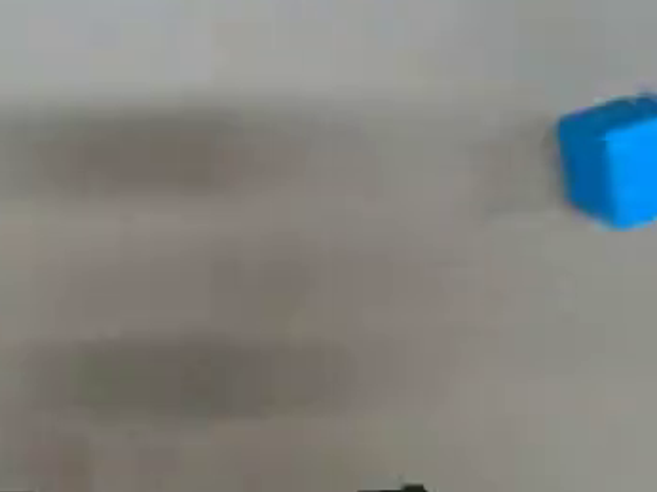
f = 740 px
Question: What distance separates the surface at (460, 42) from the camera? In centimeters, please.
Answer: 27 cm

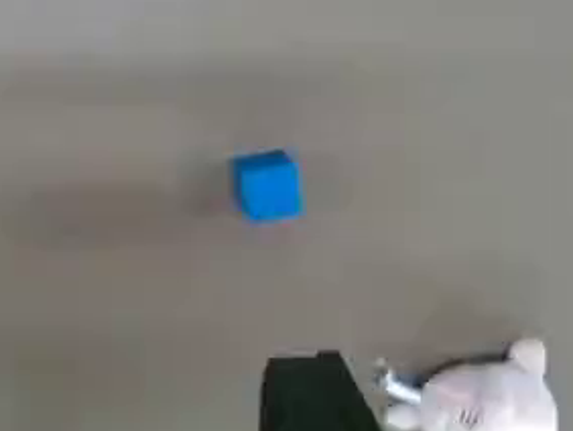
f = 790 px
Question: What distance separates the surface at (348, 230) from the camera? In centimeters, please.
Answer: 57 cm

